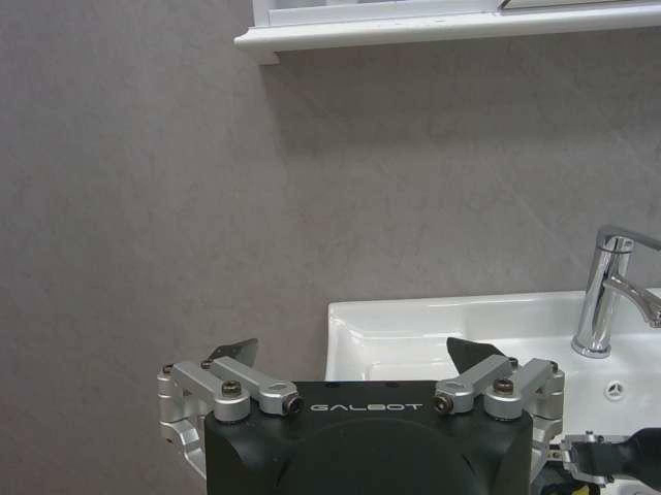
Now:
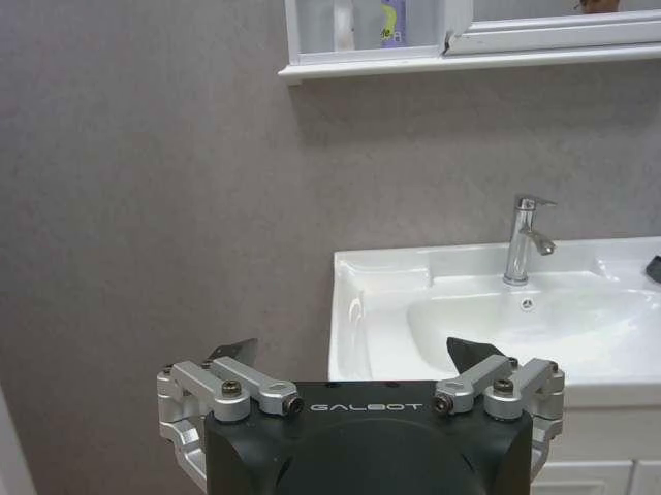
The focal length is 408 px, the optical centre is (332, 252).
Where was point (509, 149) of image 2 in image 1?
[585, 158]
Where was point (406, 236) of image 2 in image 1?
[430, 282]
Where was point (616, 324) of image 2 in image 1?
out of view
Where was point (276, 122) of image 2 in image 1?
[242, 119]
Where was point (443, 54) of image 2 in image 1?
[502, 7]
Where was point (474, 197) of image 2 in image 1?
[530, 227]
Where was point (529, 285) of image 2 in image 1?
[613, 358]
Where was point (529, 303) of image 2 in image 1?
[618, 389]
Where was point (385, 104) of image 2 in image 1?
[403, 92]
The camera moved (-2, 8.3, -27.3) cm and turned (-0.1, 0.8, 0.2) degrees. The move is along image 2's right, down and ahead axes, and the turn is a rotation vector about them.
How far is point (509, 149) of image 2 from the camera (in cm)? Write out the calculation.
Match in image 1: (585, 158)
Lens distortion: small
With the camera's turn undone = (585, 158) rotated by (0.1, -0.8, -0.2) degrees = (577, 157)
Parallax in x = 577 − 509 = 68 px
Pixels from centre = 577 − 332 = 245 px
Depth = (focal length × move right − pixels from centre × move ahead) ÷ parallax = (408 × (-2) − 245 × (-27.3)) ÷ 68 = (-816 − (-6688.5)) ÷ 68 = 5872.5 ÷ 68 = 86.4 cm
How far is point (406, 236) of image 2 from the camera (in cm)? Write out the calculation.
Match in image 1: (430, 282)
Lens distortion: small
With the camera's turn undone = (430, 282) rotated by (0.1, -0.8, -0.2) degrees = (424, 281)
Parallax in y = 281 − 236 = 45 px
Pixels from centre = 281 − 252 = 29 px
Depth = (focal length × move down − pixels from centre × move ahead) ÷ parallax = (408 × 8.3 − 29 × (-27.3)) ÷ 45 = (3386.4 − (-791.7)) ÷ 45 = 4178.1 ÷ 45 = 92.8 cm
